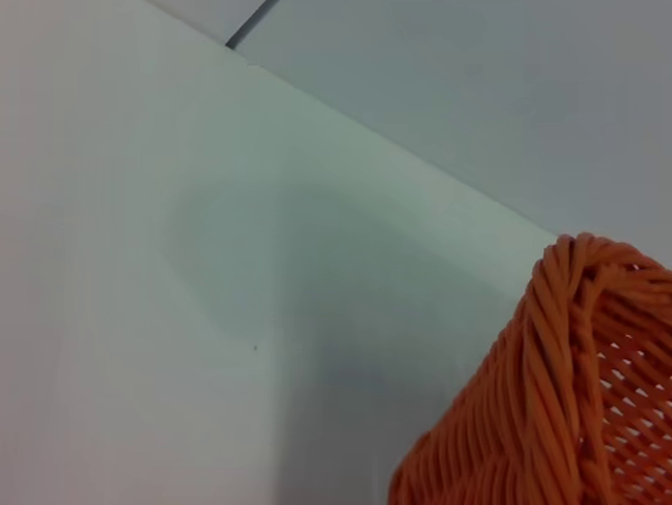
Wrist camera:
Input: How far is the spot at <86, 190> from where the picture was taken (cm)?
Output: 27.0 centimetres.
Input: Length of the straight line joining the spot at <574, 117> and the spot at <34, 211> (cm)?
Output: 25.8 centimetres.
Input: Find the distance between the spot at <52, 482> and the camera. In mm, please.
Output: 215 millimetres.
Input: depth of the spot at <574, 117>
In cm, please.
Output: 40.9 centimetres.
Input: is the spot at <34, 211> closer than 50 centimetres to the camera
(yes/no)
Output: Yes.
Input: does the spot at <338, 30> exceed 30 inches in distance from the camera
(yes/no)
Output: No.
